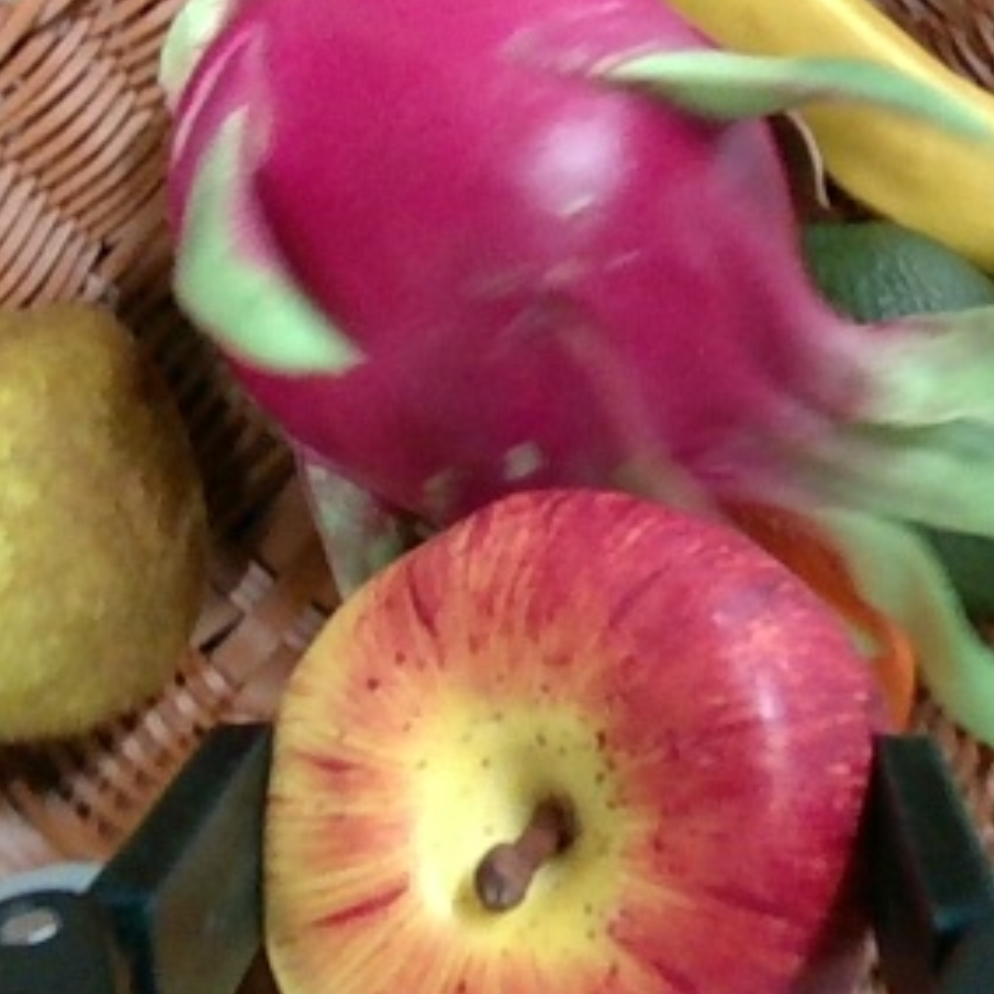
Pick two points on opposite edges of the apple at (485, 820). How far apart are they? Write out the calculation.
True span ≈ 6.1 cm
Endpoints: (268, 811), (856, 837)
Span in pixels = √((856 − 268)² + (837 − 811)²) = 589 px
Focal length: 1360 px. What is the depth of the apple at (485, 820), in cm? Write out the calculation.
Depth = focal length × true span ÷ span in pixels = 1360 × 6.1 ÷ 589 = 14.1 cm
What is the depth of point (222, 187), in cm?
20.6
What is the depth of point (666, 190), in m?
0.205
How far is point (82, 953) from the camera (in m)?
0.108
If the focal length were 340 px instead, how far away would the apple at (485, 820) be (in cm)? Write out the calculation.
Depth = focal length × true span ÷ span in pixels = 340 × 6.1 ÷ 589 = 3.5 cm
